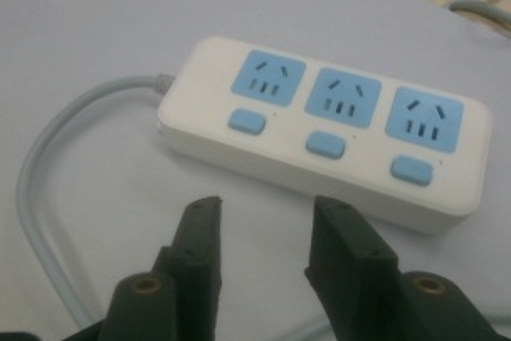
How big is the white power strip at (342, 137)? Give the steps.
Physical span ≈ 16.4 cm
Edge pixels: (169, 91), (482, 175)
Apparent span = √((482 - 169)² + (175 - 91)²) = 324 px
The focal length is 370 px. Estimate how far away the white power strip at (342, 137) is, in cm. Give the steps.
Depth = focal length · physical span / apparent span = 370 · 16.4 / 324 = 18.7 cm
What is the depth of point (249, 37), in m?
0.26
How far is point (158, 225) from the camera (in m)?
0.20
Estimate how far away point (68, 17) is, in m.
0.28
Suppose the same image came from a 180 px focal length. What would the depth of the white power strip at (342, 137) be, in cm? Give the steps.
Depth = focal length · physical span / apparent span = 180 · 16.4 / 324 = 9.1 cm
